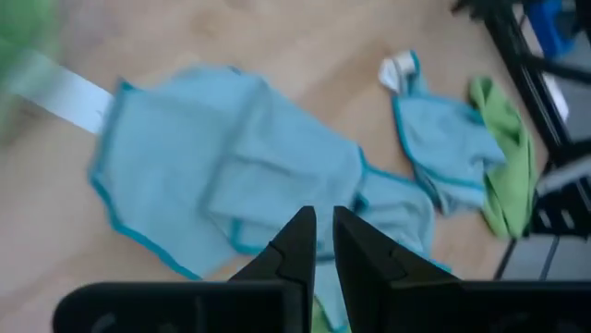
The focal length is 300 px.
Judge whether the spot at (x=63, y=264) lies more than 0.5 metres away from the camera.
(A) No
(B) Yes
A
From where this photo was taken, how far away is the spot at (x=560, y=166)?
(A) 0.376 metres
(B) 1.033 metres
(C) 0.624 metres
C
Based on this photo, what's the distance between the spot at (x=572, y=166) and the spot at (x=31, y=315)?
(A) 0.446 metres
(B) 0.822 metres
(C) 0.242 metres
B
What's the distance from my viewpoint to the spot at (x=176, y=46)?
(A) 0.274 metres
(B) 0.158 metres
(C) 0.091 metres
A
What distance is the spot at (x=177, y=291) from the camera at?
0.035 metres.
Could you figure out which of the spot at (x=572, y=166) and the spot at (x=31, y=315) is farther away?
(A) the spot at (x=31, y=315)
(B) the spot at (x=572, y=166)
B
How far away from the viewer does the spot at (x=548, y=198) sit?
(A) 0.636 metres
(B) 1.612 metres
(C) 2.567 metres
(D) 1.013 metres
A
